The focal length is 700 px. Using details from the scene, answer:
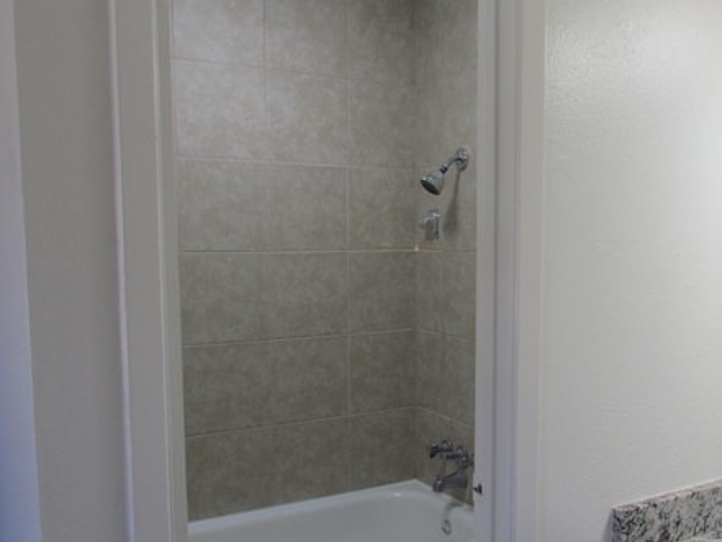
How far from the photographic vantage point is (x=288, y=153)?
2.77 metres

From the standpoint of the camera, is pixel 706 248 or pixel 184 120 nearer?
pixel 706 248

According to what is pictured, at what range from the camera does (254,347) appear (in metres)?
2.73

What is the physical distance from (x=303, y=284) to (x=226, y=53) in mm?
899

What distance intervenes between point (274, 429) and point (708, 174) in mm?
1922

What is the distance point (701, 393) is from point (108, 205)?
46.3 inches

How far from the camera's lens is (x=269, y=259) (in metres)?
2.74

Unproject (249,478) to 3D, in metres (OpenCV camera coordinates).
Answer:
(-0.44, 0.82, 2.74)

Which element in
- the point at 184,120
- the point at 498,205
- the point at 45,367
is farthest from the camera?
the point at 184,120

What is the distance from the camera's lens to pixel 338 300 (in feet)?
9.43

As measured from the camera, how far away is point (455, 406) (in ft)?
9.10

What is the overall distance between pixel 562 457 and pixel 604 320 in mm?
265

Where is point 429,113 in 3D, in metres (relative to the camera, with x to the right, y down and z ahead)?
(0.28, -0.64, 2.91)

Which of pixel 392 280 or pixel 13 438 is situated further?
pixel 392 280

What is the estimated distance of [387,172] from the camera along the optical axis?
9.66ft

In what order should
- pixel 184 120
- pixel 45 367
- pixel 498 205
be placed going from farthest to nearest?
pixel 184 120
pixel 498 205
pixel 45 367

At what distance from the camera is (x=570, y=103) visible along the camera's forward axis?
123 cm

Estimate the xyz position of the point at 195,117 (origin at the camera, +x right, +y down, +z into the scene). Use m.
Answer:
(-0.60, -0.55, 2.62)

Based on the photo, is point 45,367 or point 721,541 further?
point 721,541

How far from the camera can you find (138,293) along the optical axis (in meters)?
0.92

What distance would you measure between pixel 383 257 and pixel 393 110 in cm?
61

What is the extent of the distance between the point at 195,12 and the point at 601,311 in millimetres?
1968

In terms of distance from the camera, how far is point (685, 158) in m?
1.35
